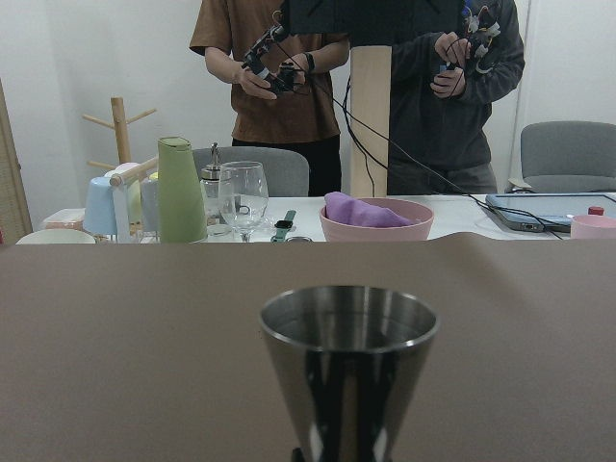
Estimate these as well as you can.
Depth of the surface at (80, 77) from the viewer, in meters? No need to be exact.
2.3 metres.
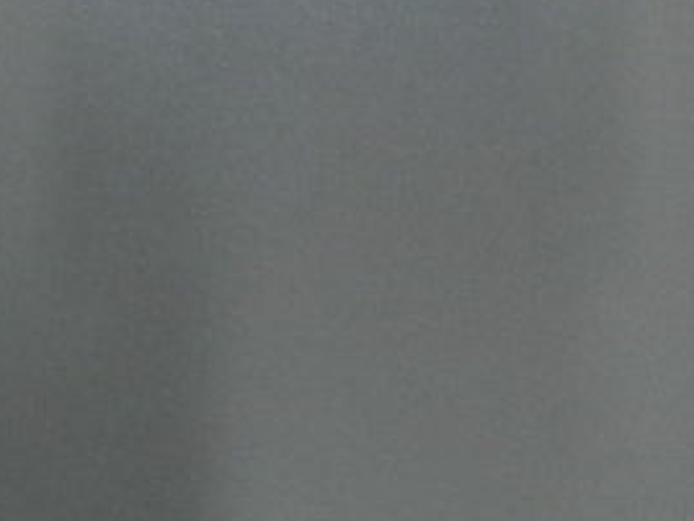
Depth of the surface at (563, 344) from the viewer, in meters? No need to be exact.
0.4 metres.
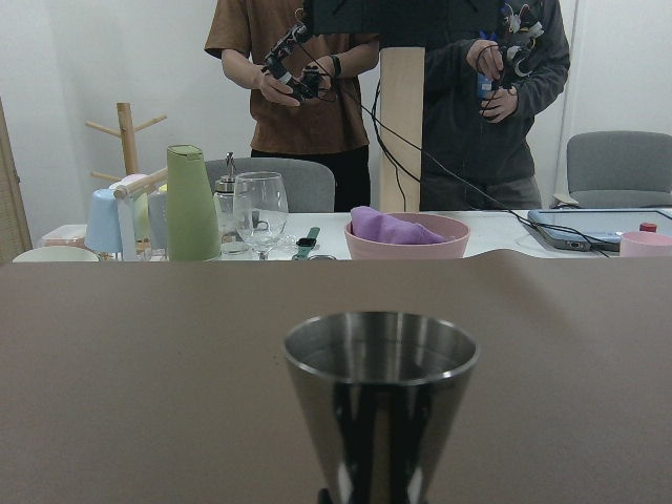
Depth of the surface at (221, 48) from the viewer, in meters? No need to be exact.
1.5 metres.
